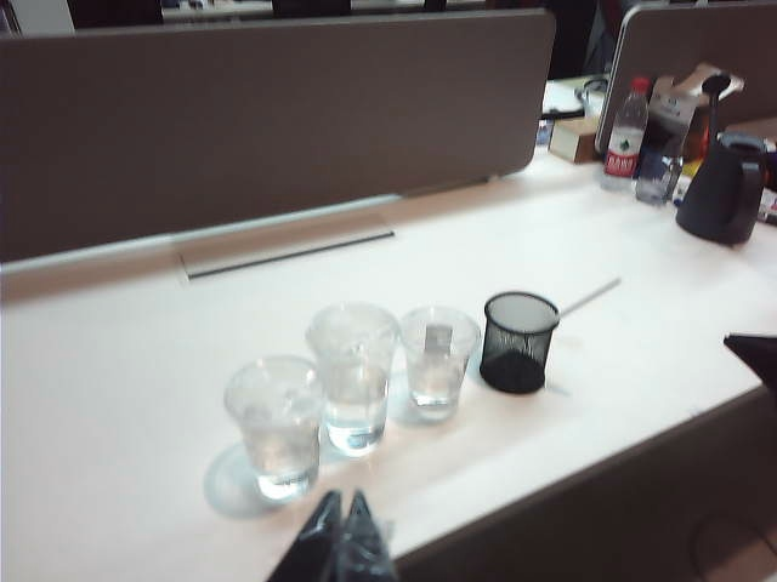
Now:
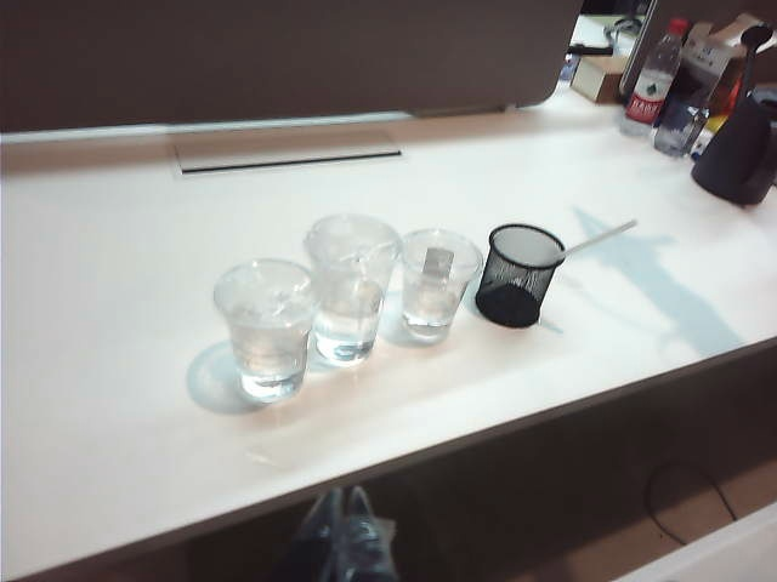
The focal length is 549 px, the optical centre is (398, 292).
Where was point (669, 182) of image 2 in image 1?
[656, 231]
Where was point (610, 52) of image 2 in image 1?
[582, 114]
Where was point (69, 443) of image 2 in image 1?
[94, 564]
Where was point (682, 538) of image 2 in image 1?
out of view
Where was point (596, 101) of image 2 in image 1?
[575, 161]
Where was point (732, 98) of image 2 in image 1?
[704, 143]
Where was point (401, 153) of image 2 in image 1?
[394, 233]
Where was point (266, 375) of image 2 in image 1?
[281, 473]
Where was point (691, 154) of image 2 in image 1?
[673, 201]
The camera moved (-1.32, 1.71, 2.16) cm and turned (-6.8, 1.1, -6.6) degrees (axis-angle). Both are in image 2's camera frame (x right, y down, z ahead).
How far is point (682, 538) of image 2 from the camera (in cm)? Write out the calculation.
In image 1: out of view, so can't triangulate
Depth ≈ 128.3 cm
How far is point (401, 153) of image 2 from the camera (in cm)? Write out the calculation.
In image 1: (394, 233)
Lens distortion: small
Corrected for the turn = (394, 233) rotated by (6.8, -1.1, 6.6) degrees = (394, 165)
Parallax in y = 165 - 153 = 12 px
Pixels from centre = 165 - 292 = -127 px
Depth = (focal length × move down - pixels from centre × move ahead) / parallax = (549 × 1.71 - (-127) × 2.16) / 12 = (938.79 - (-274.32)) / 12 = 1213.11 / 12 = 101.1 cm
